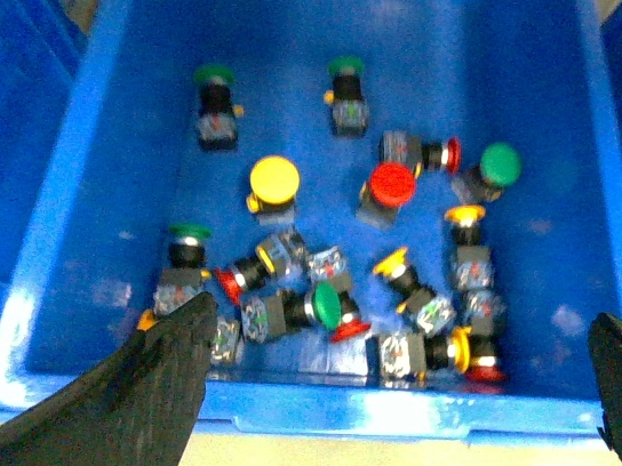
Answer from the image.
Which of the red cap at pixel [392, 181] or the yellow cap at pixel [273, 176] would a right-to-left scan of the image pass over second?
the yellow cap

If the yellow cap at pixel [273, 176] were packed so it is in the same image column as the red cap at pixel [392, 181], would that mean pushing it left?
no

